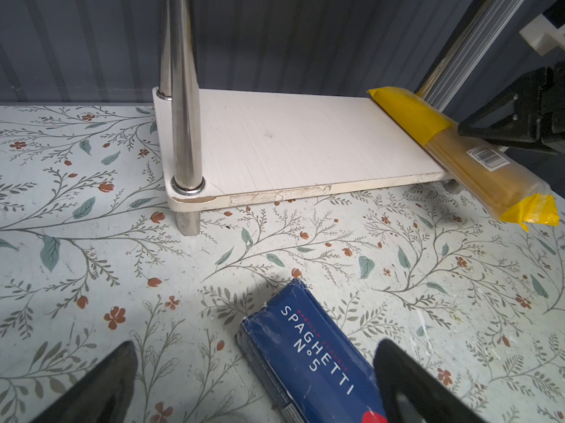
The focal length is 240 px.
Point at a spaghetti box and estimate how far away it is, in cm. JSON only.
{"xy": [316, 376], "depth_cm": 16.7}
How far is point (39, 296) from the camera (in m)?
0.20
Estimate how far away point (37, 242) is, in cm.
22.8
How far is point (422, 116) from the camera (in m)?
0.37
